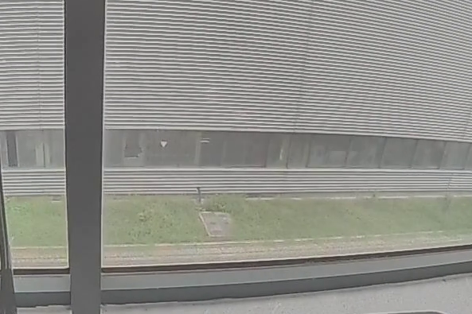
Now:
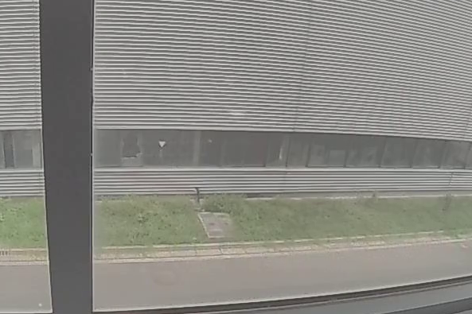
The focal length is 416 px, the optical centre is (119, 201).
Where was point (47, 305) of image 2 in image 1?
[62, 260]
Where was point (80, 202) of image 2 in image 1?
[94, 161]
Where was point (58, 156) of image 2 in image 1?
[78, 124]
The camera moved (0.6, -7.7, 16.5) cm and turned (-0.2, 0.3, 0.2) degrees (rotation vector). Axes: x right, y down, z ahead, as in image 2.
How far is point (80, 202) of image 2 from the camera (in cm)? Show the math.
Match in image 1: (94, 161)
Lens distortion: small
With the camera's turn undone = (94, 161) rotated by (0.2, -0.3, -0.2) degrees = (92, 160)
Disparity in y = 160 - 202 = -42 px
Pixels from centre = 160 - 201 = -41 px
Depth = (focal length · move down - pixels from centre · move ahead) / disparity = (416 · (-7.7) - (-41) · 16.5) / (-42) = (-3203.2 - (-676.5)) / (-42) = -2526.7 / (-42) = 60.2 cm
